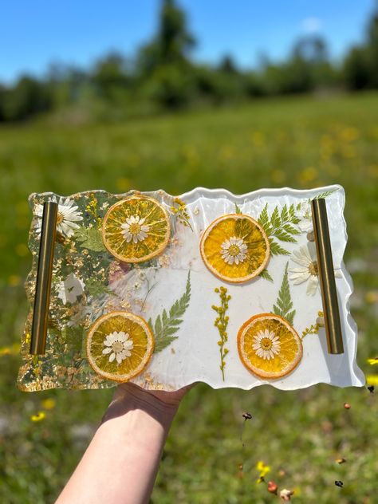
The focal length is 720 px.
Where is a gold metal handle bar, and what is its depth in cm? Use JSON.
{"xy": [327, 277], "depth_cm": 67.0}
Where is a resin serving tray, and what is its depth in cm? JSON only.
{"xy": [190, 291], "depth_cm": 71.7}
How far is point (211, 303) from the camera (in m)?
0.712
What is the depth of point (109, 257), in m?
0.724
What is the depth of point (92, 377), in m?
0.701
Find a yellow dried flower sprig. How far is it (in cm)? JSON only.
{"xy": [222, 324], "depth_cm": 70.4}
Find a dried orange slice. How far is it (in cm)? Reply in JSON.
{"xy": [120, 345], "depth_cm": 70.6}
